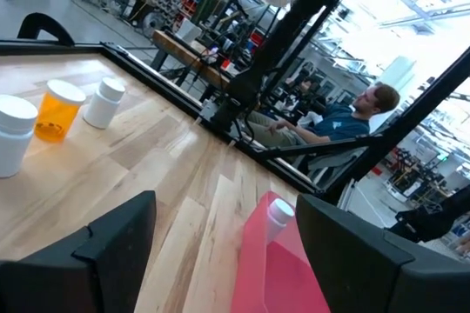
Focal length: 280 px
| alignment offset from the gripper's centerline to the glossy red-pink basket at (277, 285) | 0.088 metres right; 0.238 metres down |
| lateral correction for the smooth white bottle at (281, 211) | right |
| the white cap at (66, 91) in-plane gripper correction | 0.175 metres left; 0.017 metres up |
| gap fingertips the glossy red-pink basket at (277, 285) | 0.325 metres |
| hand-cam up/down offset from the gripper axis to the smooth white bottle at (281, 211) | 0.157 metres down |
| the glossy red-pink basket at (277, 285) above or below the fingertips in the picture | below |
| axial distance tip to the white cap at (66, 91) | 0.242 metres |
